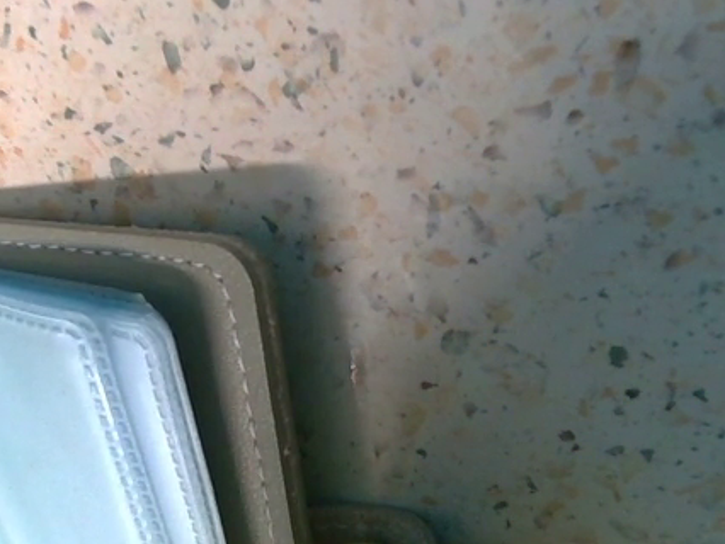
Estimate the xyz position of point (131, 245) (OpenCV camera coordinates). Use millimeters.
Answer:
(-28, -3, 84)

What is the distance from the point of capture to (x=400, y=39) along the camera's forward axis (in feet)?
0.22

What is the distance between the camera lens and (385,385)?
8.1cm

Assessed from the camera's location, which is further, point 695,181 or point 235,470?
point 235,470

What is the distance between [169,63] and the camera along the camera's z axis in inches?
3.04

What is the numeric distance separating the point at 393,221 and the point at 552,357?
2.3 cm

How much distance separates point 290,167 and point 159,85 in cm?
1.8

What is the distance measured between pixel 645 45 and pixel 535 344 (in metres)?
0.03

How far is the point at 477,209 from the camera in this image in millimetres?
70

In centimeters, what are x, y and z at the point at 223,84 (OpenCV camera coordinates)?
(-1.5, -2.0, 7.6)

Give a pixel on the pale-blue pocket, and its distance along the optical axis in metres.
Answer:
(50, 478), 0.094 metres

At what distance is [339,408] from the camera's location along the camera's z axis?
8.5 centimetres

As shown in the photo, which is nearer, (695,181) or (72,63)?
(695,181)

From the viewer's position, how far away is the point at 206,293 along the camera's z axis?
0.08 m

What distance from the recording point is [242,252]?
0.260 feet

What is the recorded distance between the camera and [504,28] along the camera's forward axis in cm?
6.3
